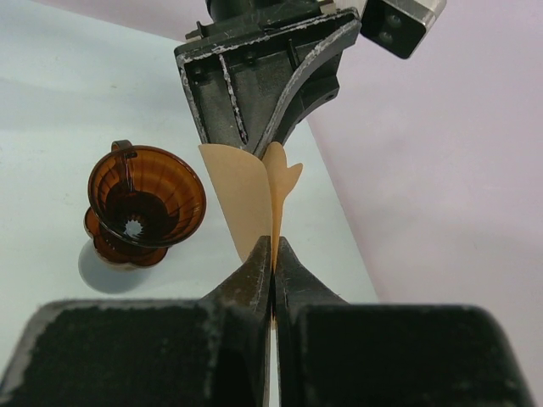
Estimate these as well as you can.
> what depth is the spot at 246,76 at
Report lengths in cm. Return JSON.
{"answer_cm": 19}
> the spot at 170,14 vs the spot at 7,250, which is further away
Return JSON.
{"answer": "spot at 170,14"}
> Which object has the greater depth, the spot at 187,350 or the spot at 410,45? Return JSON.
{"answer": "spot at 410,45"}
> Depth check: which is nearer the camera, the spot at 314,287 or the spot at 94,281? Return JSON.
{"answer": "spot at 314,287"}
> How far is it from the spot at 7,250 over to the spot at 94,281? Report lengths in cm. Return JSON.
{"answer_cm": 10}
